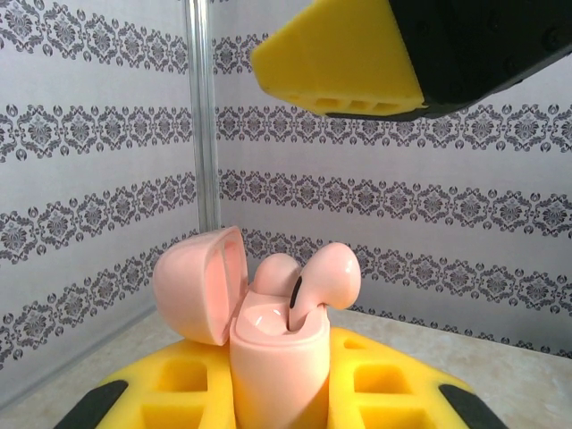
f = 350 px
Q: How far back from the lens is the spot at column 67, row 332?
A: Approximately 54.6 cm
Q: Give me the range from the camera to the spot at column 444, row 97.
A: Approximately 12.9 cm
Q: Calculate the distance from the spot at column 67, row 332 to the spot at column 39, row 131.
A: Approximately 30.7 cm
Q: Which one's further back, the spot at column 526, row 345 or the spot at column 39, row 131?
A: The spot at column 526, row 345
Q: the depth at the spot at column 487, row 28?
A: Approximately 11.4 cm
Q: Calculate the distance from the spot at column 121, row 344 to the spot at column 487, row 28.
A: Approximately 61.9 cm
